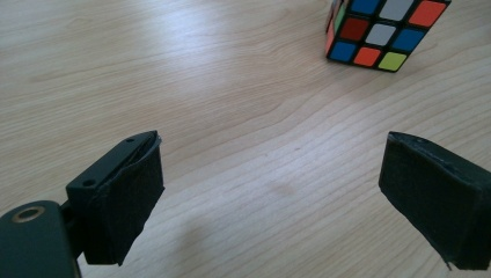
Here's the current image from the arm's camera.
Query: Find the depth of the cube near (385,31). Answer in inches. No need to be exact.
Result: Approximately 7 in.
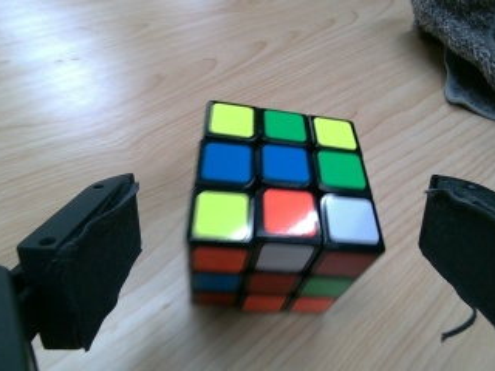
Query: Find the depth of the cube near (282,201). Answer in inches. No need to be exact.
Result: Approximately 4 in.
